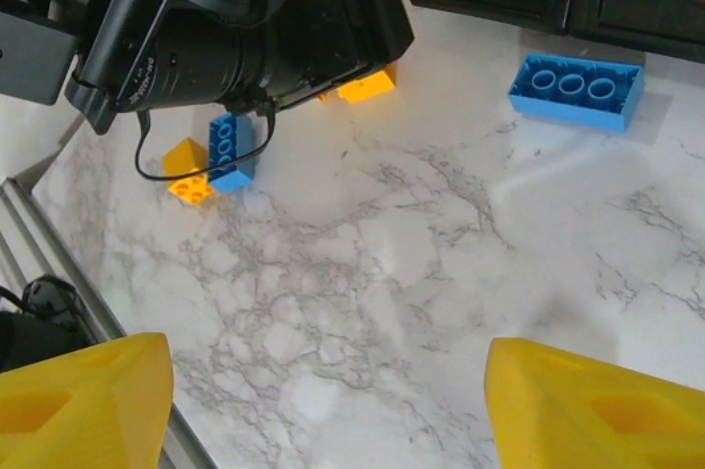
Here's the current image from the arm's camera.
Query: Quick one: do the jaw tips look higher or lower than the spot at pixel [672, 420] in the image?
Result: higher
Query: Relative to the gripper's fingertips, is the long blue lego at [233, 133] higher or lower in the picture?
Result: higher
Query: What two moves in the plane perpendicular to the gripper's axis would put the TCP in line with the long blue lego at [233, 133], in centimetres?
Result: 8.0 left and 8.6 down
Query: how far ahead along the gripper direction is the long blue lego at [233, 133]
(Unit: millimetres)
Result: 329
